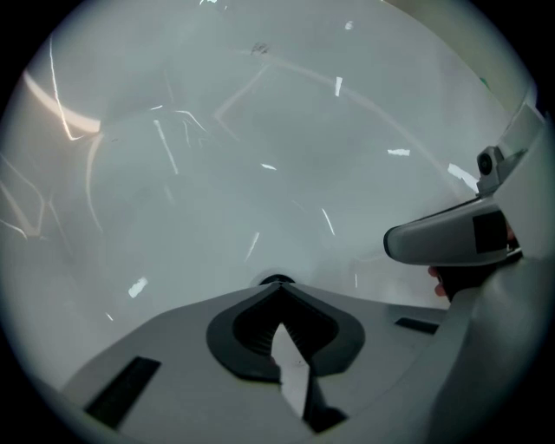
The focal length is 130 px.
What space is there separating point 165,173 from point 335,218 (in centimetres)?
29.6

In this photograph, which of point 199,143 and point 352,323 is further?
point 199,143

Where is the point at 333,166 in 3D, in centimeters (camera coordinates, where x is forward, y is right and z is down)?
(19.6, 9.1, -8.9)

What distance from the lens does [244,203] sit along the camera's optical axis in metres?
0.193

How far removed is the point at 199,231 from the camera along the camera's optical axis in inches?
6.52

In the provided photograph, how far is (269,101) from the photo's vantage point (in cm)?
19.0

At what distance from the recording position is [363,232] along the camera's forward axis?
7.33 inches

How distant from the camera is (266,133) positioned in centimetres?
20.3

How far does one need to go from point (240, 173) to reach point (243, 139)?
2.66 inches

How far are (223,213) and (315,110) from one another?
0.731ft

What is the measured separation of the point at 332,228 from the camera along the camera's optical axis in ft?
0.647

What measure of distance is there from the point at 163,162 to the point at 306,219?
0.275 m

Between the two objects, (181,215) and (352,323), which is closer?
(352,323)

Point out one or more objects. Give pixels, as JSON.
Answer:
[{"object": "stopper", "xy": [278, 279]}]

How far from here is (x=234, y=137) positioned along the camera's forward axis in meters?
0.203

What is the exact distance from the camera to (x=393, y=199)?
0.163 metres

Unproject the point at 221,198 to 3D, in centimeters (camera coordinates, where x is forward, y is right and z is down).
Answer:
(18.9, -8.5, -3.4)
